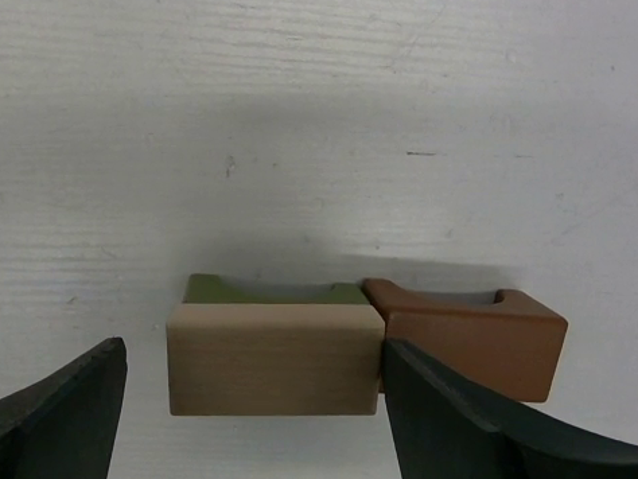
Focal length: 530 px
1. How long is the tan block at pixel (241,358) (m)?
0.057 m, roughly.
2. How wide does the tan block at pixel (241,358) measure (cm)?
The tan block at pixel (241,358): about 3.0 cm.
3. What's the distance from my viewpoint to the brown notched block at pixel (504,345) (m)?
About 0.158 m from the camera.
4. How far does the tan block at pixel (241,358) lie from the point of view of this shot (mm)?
Roughly 142 mm from the viewpoint.
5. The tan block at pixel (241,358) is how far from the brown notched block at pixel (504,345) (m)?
That's roughly 0.080 m.
